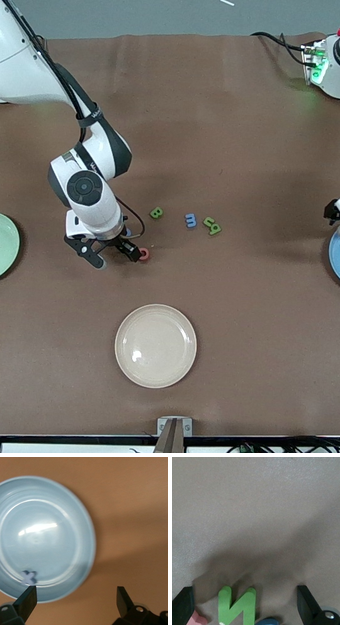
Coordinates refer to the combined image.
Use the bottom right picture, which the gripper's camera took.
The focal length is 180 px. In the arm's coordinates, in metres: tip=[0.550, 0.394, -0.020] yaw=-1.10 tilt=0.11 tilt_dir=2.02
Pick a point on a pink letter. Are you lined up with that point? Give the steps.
Pink letter: at (196, 623)
Going straight down, the gripper lands at: (245, 589)
Gap right in the image ~ -0.038 m
Gap up in the image ~ -0.020 m
Image right, in the arm's axes = (cos(yaw), sin(yaw)) = (cos(-1.10), sin(-1.10)) = (0.454, -0.891)
Image up, in the arm's axes = (-sin(yaw), cos(yaw)) = (0.891, 0.454)
Move = gap right * image right + gap up * image up = -0.038 * (0.454, -0.891) + (-0.020) * (0.891, 0.454) = (-0.035, 0.025) m
Target = tip + move = (0.550, 0.394) + (-0.035, 0.025) = (0.515, 0.419) m
Distance to move = sqrt((-0.035)**2 + 0.025**2) = 0.043 m
Lined up (within 0.02 m)? 0.043 >= 0.02, so no
